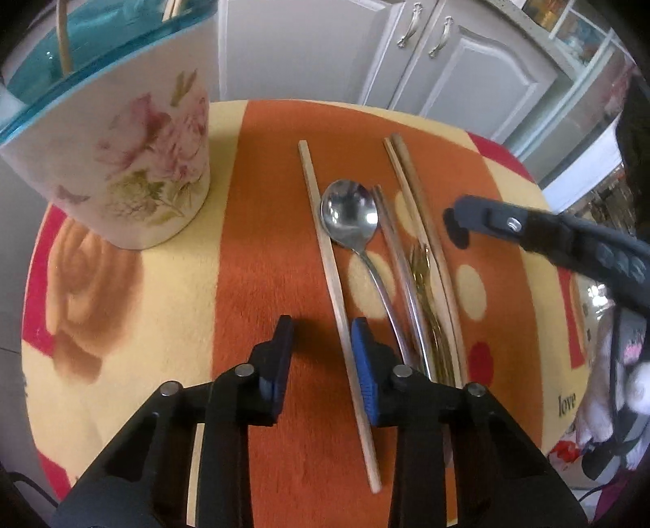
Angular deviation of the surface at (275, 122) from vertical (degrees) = 90 deg
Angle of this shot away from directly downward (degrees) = 25 deg
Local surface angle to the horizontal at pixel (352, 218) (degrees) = 28 deg
